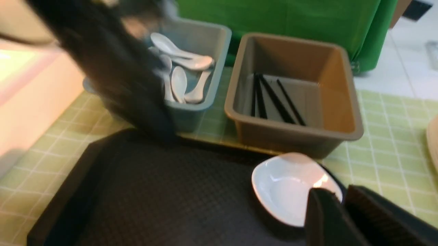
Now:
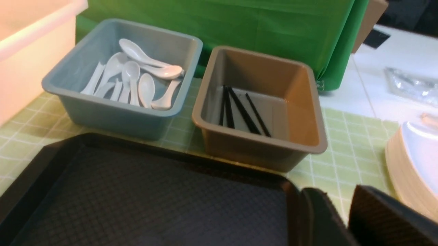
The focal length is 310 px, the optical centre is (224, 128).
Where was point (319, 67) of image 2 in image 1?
[353, 48]
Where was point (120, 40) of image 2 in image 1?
[151, 34]
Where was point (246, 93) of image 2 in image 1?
[277, 79]
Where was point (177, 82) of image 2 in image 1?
[208, 72]
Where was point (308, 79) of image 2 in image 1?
[342, 61]
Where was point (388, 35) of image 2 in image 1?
[430, 5]
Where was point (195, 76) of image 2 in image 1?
[225, 65]
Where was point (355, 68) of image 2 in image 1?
[393, 44]
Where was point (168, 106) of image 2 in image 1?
[200, 98]
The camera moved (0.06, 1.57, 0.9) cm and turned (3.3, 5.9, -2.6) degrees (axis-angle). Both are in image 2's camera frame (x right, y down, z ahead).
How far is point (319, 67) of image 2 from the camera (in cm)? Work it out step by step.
Match in image 1: (353, 48)
Lens distortion: small
Without the rotation = (353, 48) rotated by (-3.3, -5.9, 2.6) degrees = (319, 74)
Shift in y = 74 - 67 = 7 px, too small to triangulate
Depth: about 74.7 cm
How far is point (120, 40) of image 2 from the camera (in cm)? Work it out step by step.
Match in image 1: (151, 34)
Lens distortion: small
Without the rotation = (151, 34) rotated by (-3.3, -5.9, 2.6) degrees = (122, 47)
Shift in y = 47 - 40 = 7 px, too small to triangulate
Depth: about 73.9 cm
